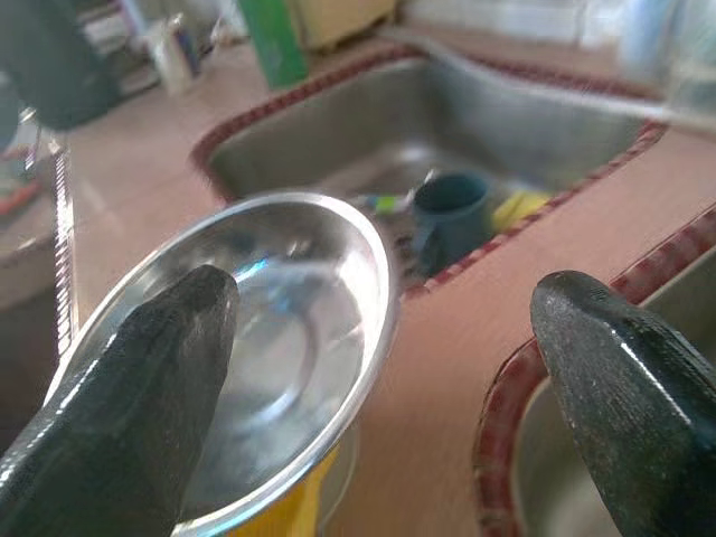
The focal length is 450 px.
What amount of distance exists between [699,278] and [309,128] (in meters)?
0.482

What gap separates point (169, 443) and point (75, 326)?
12.92 inches

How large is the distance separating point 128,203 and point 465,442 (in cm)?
41.6

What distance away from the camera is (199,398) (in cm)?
7.6

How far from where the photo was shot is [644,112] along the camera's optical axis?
347 mm

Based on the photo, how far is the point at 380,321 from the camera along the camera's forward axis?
0.138 meters

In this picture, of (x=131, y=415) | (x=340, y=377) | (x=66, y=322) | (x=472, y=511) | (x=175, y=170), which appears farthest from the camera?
(x=175, y=170)

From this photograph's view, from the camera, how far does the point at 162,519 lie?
66mm

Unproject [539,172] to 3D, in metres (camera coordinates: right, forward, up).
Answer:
(0.201, 0.499, 0.098)

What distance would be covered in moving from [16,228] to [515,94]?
0.843 meters

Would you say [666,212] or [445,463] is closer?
[445,463]

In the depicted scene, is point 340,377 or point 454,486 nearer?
point 340,377

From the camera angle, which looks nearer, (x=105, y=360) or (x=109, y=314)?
(x=105, y=360)

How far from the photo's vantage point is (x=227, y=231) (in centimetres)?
20.8

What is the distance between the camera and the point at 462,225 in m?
0.433

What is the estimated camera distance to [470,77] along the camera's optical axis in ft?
1.706

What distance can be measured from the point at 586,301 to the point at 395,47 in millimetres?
617

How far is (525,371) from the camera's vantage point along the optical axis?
8.73 inches

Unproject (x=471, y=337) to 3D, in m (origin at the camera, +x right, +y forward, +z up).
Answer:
(0.060, 0.241, -0.041)

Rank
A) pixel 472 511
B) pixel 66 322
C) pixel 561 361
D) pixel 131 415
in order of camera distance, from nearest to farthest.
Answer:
pixel 131 415 → pixel 561 361 → pixel 472 511 → pixel 66 322

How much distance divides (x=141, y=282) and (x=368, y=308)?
114 millimetres

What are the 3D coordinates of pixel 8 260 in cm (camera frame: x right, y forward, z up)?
(-55.9, 71.6, 0.2)

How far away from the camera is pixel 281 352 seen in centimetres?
18.0
